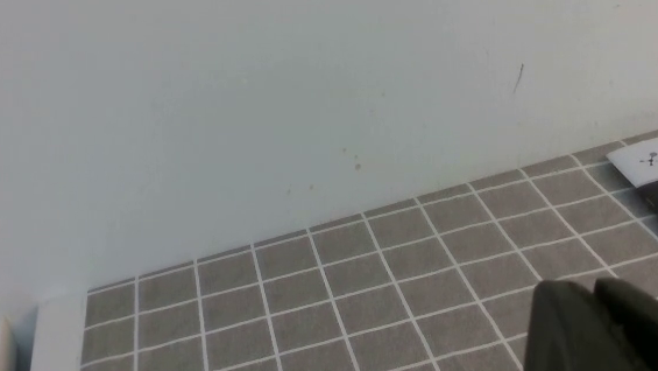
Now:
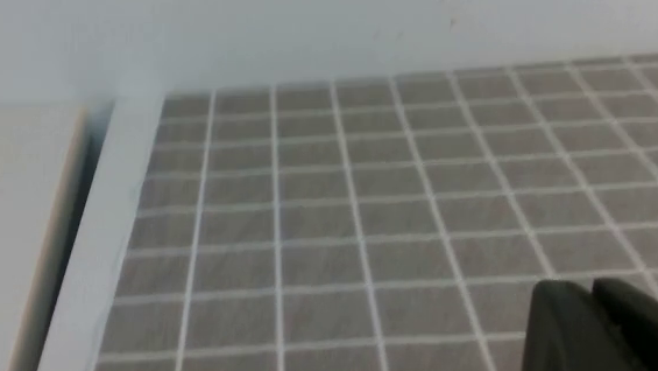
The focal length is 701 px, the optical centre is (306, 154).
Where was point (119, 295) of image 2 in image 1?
out of view
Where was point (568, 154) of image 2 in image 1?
[483, 296]
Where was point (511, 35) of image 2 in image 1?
[413, 170]
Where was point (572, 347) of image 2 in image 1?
on the gripper
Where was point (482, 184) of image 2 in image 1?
[408, 348]
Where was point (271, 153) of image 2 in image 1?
[201, 345]
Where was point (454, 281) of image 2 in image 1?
out of view
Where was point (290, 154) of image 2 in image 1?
[220, 343]
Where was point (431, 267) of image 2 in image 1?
out of view
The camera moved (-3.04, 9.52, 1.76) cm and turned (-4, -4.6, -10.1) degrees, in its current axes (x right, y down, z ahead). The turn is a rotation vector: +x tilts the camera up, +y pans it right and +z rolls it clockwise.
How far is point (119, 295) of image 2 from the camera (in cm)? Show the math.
In image 1: out of view, so can't triangulate
Depth by eye ≈ 40.0 cm
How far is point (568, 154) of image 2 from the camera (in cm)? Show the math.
In image 1: (483, 296)
Lens distortion: small
Without the rotation = (483, 296) rotated by (4, 4.6, 10.1) degrees = (517, 282)
Shift in y = 282 - 154 = 128 px
Pixels from centre = 282 - 154 = 128 px
Depth = (focal length · move down - pixels from centre · move ahead) / shift = (701 · 9.52 - 128 · 1.76) / 128 = (6673.52 - 225.28) / 128 = 6448.24 / 128 = 50.4 cm
